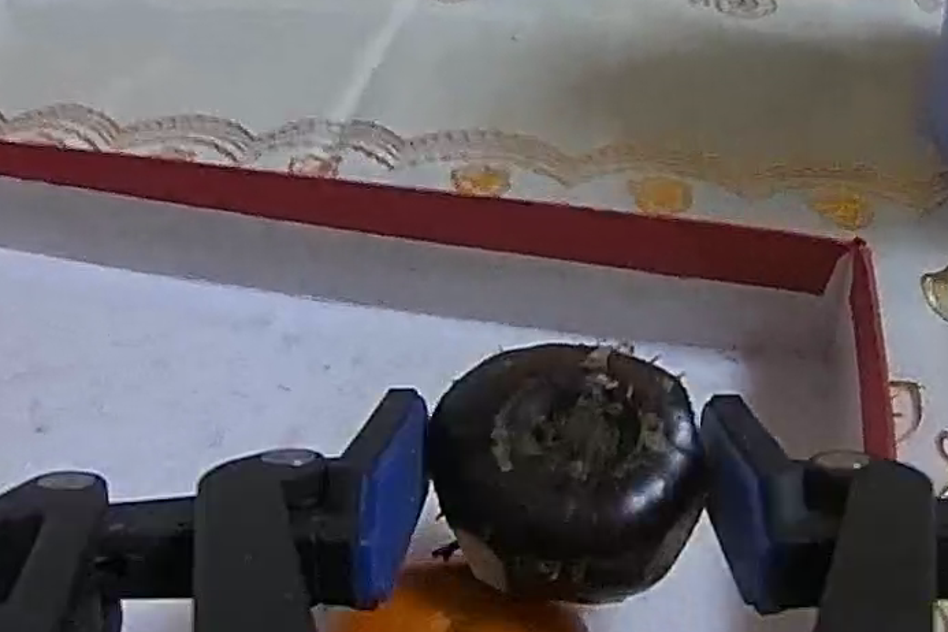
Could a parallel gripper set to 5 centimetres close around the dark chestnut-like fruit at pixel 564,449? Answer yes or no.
Yes.

